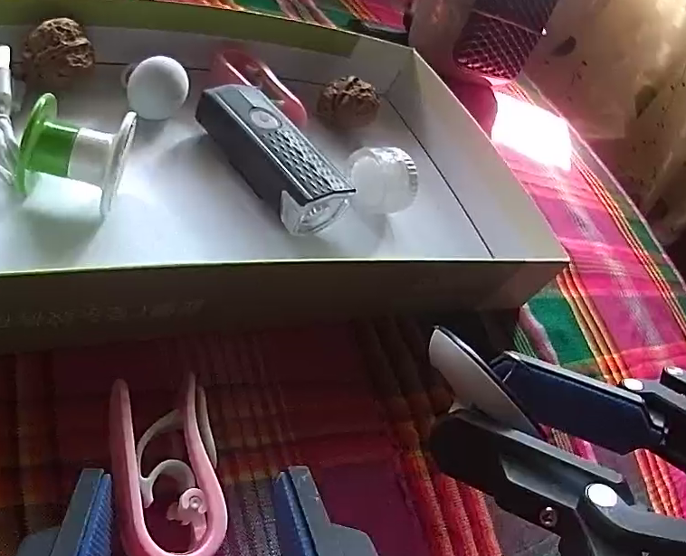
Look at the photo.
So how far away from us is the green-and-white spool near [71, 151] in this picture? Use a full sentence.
The estimated depth of the green-and-white spool near [71, 151] from the camera is 14.9 centimetres.

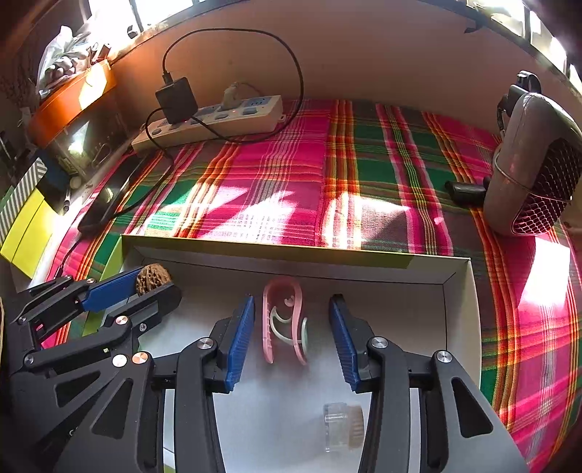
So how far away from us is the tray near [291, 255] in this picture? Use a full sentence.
The estimated depth of the tray near [291, 255] from the camera is 12.1 centimetres.

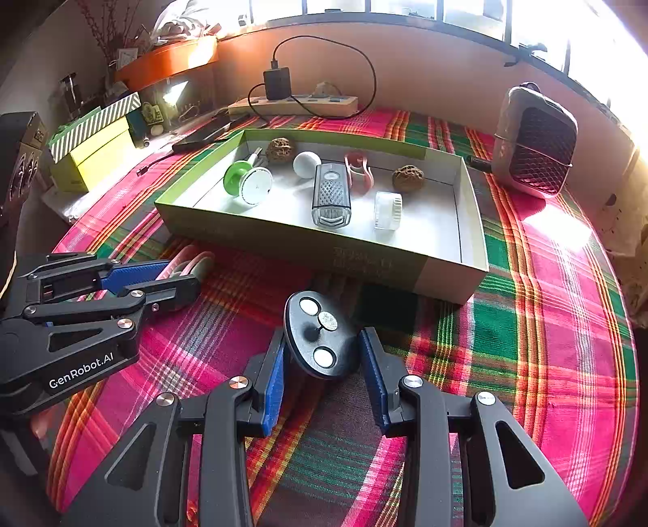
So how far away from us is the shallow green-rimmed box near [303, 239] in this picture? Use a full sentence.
The estimated depth of the shallow green-rimmed box near [303, 239] from the camera is 14.1 centimetres.

